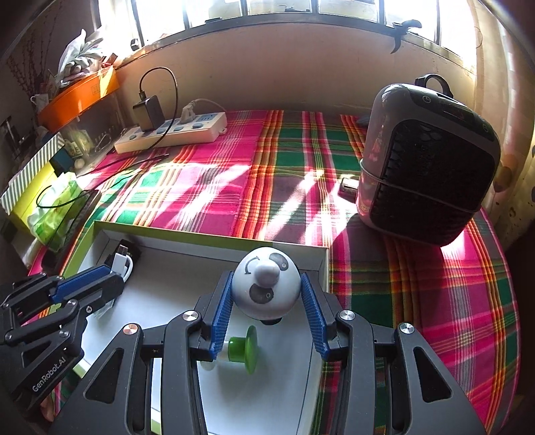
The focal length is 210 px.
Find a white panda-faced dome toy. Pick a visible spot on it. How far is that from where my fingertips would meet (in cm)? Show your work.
Where the fingertips would meet: at (267, 281), depth ~ 12.9 cm
White panda-faced dome toy: at (266, 280), depth ~ 10.4 cm
Forward = object depth - fingertip depth = 10.4 - 12.9 = -2.5 cm
Right of the fingertips ~ -0.1 cm
Down from the fingertips ~ -0.8 cm
Straight-line distance = sqrt(forward**2 + right**2 + down**2) = sqrt((-2.5)**2 + (-0.1)**2 + (-0.8)**2) = 2.6 cm
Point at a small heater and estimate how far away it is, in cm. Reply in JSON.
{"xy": [430, 162], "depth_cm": 10.0}
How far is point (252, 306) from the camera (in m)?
0.103
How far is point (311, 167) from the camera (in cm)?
24.3
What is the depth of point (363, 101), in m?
0.340
